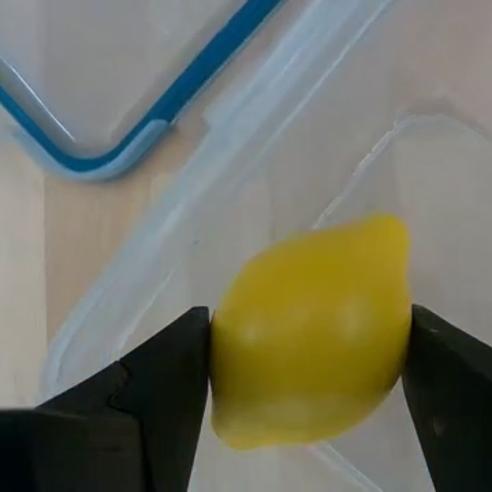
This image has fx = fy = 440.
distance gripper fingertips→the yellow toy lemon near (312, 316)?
My estimate: 28 millimeters.

